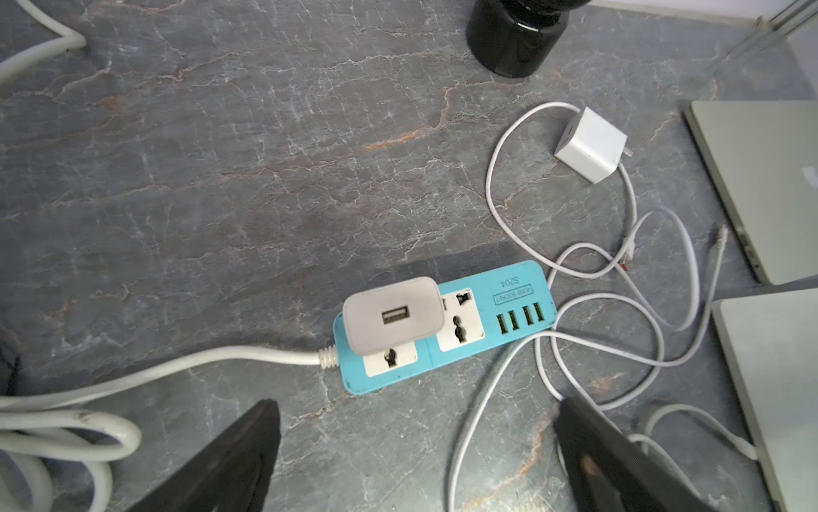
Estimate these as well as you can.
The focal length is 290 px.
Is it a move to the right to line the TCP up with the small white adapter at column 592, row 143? yes
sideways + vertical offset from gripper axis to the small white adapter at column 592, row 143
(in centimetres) It's 17.0 cm to the right and 5.2 cm up in the gripper's frame.
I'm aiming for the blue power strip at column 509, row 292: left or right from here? Looks like right.
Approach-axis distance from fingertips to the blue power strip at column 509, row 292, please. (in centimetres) Looks like 11.5 cm.
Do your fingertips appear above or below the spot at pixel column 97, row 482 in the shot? In the shot, the fingertips are above the spot at pixel column 97, row 482.
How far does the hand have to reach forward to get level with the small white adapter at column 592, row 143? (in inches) 8.8 in.
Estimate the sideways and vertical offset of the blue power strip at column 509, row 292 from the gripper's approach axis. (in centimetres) To center the blue power strip at column 509, row 292 on the tool axis, the gripper moves 7.2 cm to the right and 3.3 cm down.
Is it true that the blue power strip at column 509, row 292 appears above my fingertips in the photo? Yes.
